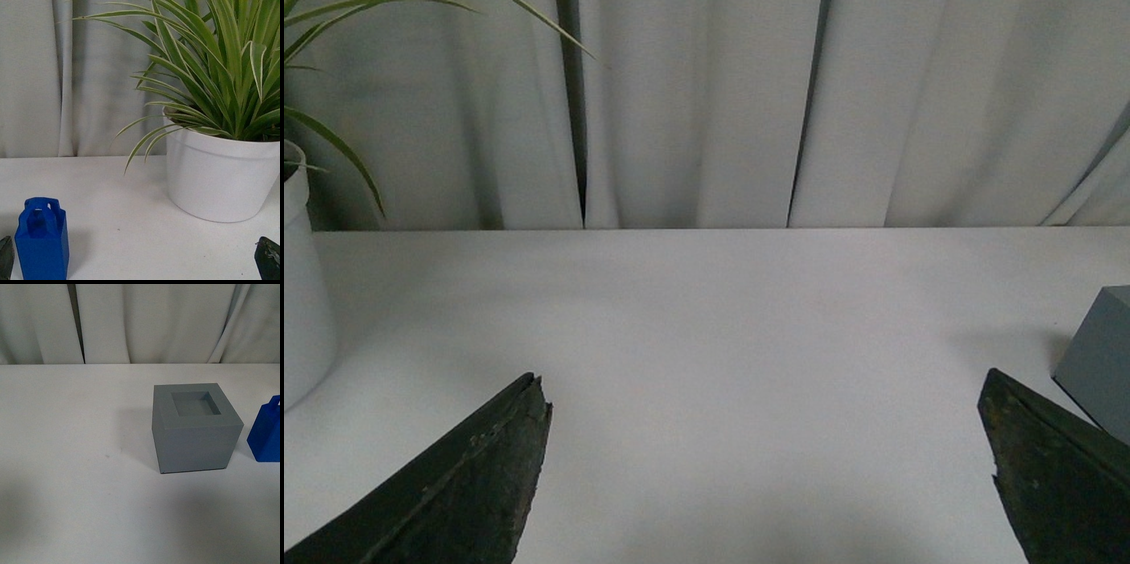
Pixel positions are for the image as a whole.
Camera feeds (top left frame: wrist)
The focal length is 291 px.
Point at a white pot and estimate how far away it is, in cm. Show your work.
Location: (228, 175)
Opposite edges: (166, 174), (276, 178)
Apparent span = √((276 − 166)² + (178 − 174)²) = 110 px
Real span ≈ 14.7 cm
Depth = focal length × real span / apparent span = 291 × 14.7 / 110 = 38.9 cm
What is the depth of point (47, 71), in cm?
48.1
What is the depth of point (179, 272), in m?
0.336
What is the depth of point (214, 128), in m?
0.355
